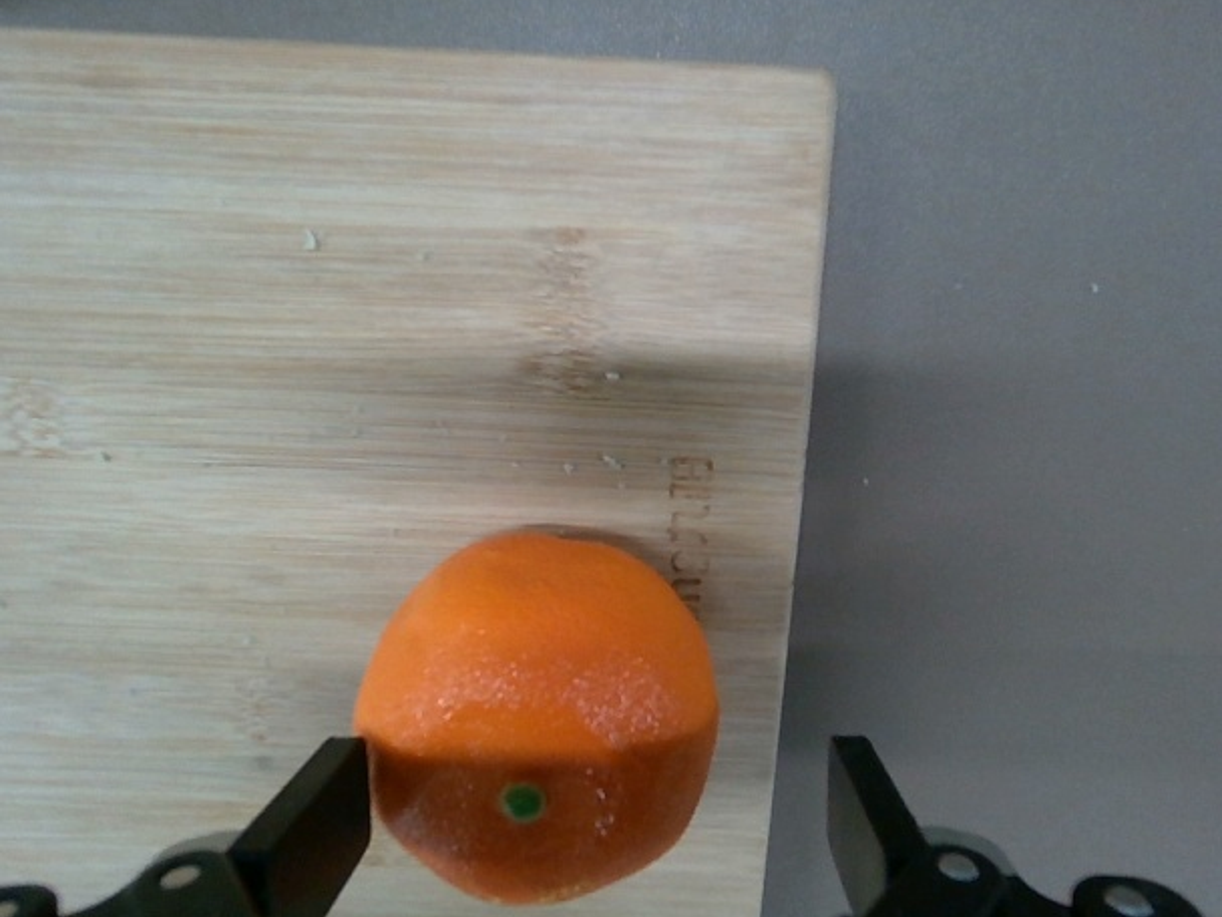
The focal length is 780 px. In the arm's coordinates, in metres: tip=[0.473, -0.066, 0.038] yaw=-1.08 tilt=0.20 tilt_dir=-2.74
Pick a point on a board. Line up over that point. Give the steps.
Board: at (354, 310)
Where the gripper would land: (600, 753)
Error right in the image ~ -0.053 m
Error up in the image ~ 0.090 m
Image right, in the arm's axes = (cos(yaw), sin(yaw)) = (cos(-1.08), sin(-1.08)) = (0.471, -0.882)
Image up, in the arm's axes = (-sin(yaw), cos(yaw)) = (0.882, 0.471)
Move = error right * image right + error up * image up = -0.053 * (0.471, -0.882) + 0.090 * (0.882, 0.471) = (0.054, 0.089) m
Goal = tip + move = (0.473, -0.066) + (0.054, 0.089) = (0.527, 0.023) m
Distance to move = sqrt(0.054**2 + 0.089**2) = 0.104 m
Lined up before the move (within 0.02 m)? 0.104 >= 0.02, so no
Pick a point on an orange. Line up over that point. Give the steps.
Orange: at (537, 716)
Where the gripper would land: (600, 753)
Error right in the image ~ -0.009 m
Error up in the image ~ 0.024 m
Image right, in the arm's axes = (cos(yaw), sin(yaw)) = (cos(-1.08), sin(-1.08)) = (0.471, -0.882)
Image up, in the arm's axes = (-sin(yaw), cos(yaw)) = (0.882, 0.471)
Move = error right * image right + error up * image up = -0.009 * (0.471, -0.882) + 0.024 * (0.882, 0.471) = (0.017, 0.019) m
Goal = tip + move = (0.473, -0.066) + (0.017, 0.019) = (0.490, -0.047) m
Distance to move = sqrt(0.017**2 + 0.019**2) = 0.025 m
Lined up before the move (within 0.02 m)? 0.025 >= 0.02, so no
